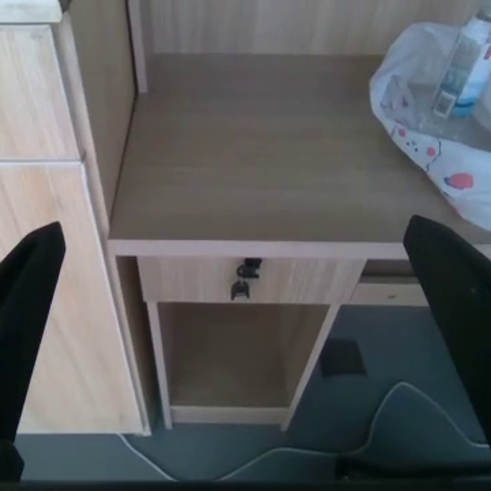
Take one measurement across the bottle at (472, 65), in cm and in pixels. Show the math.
Physical size ≈ 5.4 cm
Opposite edges: (451, 56), (489, 73)
Size in the image = √((489 − 451)² + (73 − 56)²) = 42 px
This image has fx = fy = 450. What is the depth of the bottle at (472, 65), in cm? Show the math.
Distance = focal length × physical size ÷ size in the image = 450 × 5.4 ÷ 42 = 57.9 cm
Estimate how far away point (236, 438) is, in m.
1.076
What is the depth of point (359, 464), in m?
1.034
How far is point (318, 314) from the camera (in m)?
0.749
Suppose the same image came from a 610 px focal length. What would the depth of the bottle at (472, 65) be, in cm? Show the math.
Distance = focal length × physical size ÷ size in the image = 610 × 5.4 ÷ 42 = 78.4 cm
